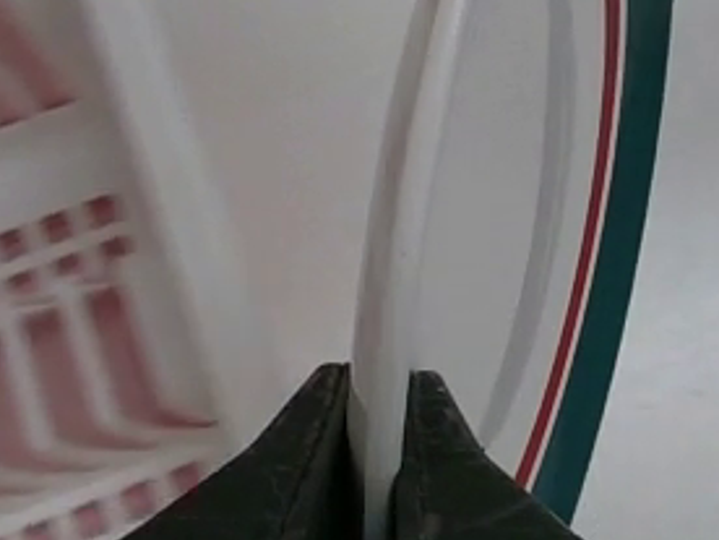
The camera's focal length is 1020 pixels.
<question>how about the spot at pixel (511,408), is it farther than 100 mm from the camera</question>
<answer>yes</answer>
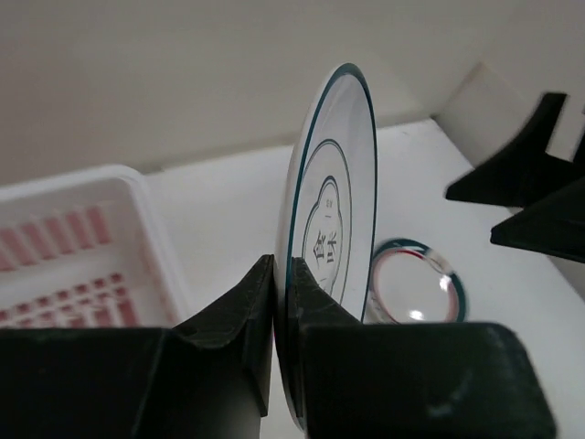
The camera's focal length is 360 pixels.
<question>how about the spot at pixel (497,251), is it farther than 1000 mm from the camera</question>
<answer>no</answer>
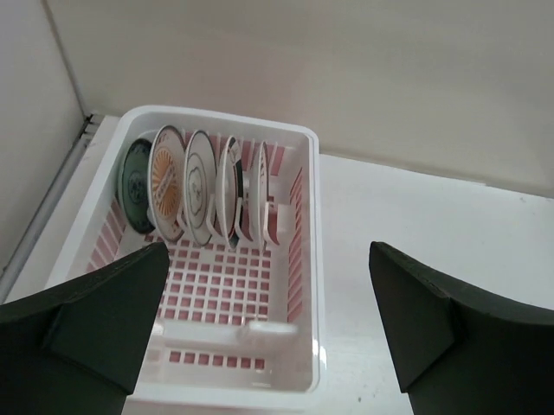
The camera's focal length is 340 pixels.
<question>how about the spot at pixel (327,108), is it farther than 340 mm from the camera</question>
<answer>yes</answer>
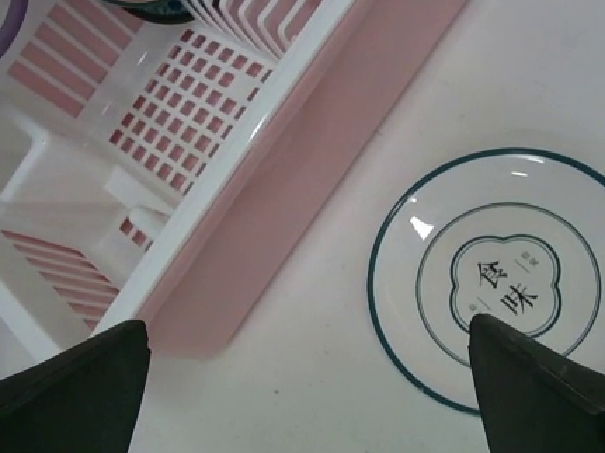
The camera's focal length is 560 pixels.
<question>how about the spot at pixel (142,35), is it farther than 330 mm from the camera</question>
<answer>yes</answer>
